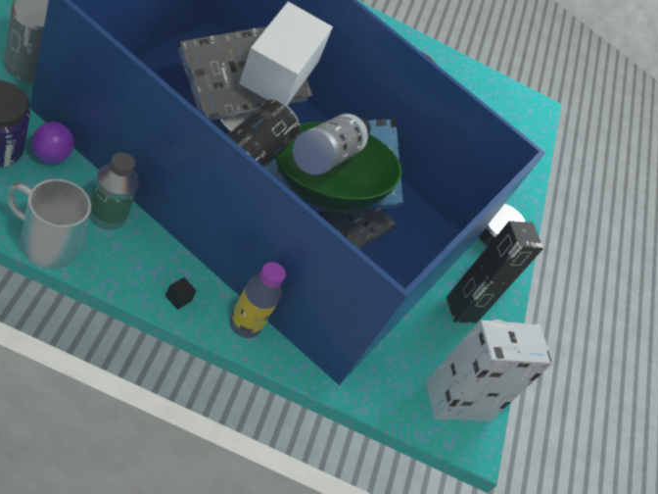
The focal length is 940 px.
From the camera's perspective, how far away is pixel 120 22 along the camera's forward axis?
138.5 centimetres

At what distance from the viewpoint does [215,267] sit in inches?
51.01

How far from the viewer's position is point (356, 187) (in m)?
1.39

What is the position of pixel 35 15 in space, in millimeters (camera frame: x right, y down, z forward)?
(-412, -326, 1321)

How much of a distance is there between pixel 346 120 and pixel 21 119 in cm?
43.3

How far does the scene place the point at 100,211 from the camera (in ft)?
4.13

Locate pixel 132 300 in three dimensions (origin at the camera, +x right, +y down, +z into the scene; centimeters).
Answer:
(-25.7, 7.0, 123.2)

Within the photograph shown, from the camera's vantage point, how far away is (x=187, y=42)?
1.38 m

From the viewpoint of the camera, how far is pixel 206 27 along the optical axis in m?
1.60

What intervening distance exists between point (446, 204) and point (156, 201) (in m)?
0.48

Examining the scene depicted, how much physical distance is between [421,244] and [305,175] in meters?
0.23

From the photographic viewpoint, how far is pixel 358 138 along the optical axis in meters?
1.30

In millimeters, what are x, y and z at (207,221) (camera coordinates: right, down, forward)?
(-163, -35, 1256)

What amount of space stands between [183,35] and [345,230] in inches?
17.64

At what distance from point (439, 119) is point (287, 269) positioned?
0.40 m

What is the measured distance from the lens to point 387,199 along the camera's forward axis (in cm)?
138.4

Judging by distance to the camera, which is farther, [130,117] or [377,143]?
[377,143]

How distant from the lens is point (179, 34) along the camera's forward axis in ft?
5.15

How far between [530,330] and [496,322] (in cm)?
4.9
